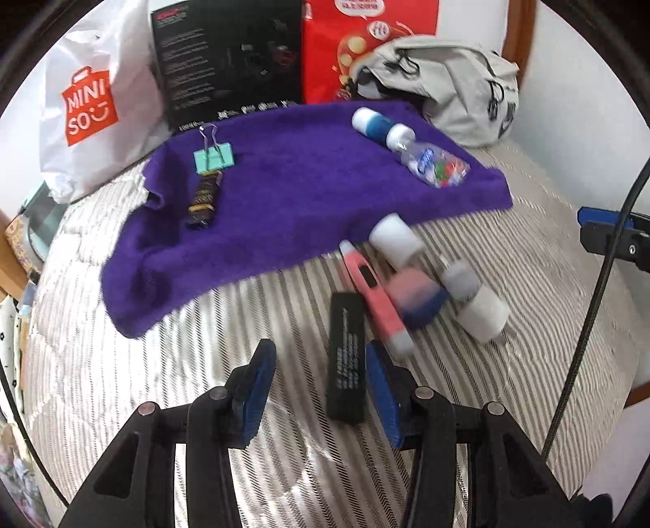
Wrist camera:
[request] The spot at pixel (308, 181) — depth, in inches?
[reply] 8.7
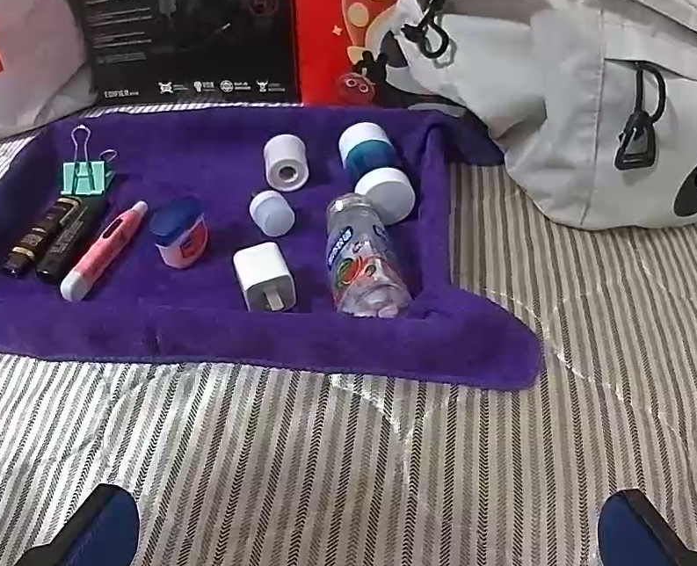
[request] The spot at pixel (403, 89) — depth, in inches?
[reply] 16.8
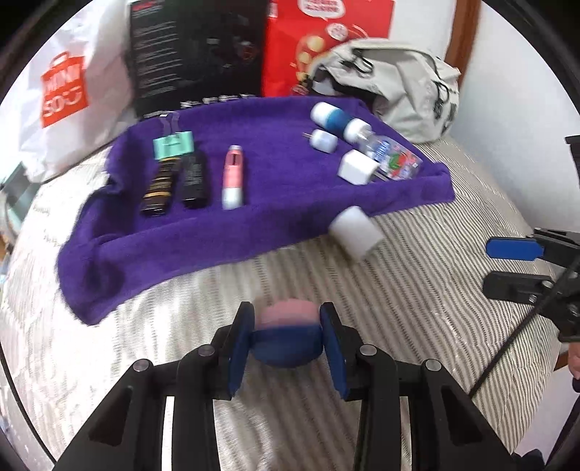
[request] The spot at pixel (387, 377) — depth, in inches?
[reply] 2.4
